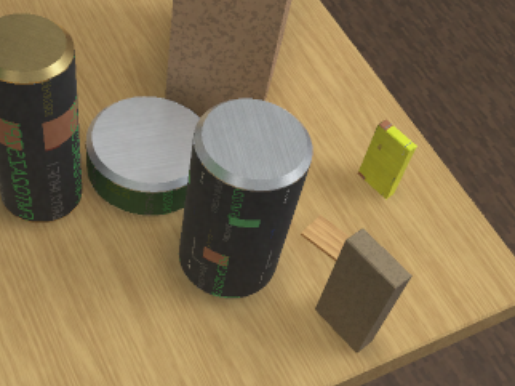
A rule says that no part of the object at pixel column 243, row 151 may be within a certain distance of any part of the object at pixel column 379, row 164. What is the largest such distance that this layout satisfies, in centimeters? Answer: 9.6
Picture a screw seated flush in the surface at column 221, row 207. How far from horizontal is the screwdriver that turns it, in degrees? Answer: 0
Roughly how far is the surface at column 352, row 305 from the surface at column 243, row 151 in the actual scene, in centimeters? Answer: 12.2
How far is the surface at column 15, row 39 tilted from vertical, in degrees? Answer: 90
